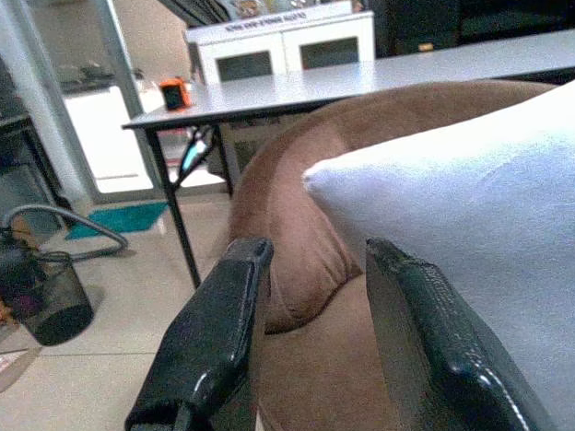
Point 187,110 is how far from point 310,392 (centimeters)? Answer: It comes to 80.3cm.
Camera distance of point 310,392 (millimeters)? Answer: Estimated at 570mm.
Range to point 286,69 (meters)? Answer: Roughly 1.501m from the viewpoint.
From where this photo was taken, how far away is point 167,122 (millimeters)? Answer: It's roughly 999mm from the lens.
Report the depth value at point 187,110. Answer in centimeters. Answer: The depth is 104.9cm.
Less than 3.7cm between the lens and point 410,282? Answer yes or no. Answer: no
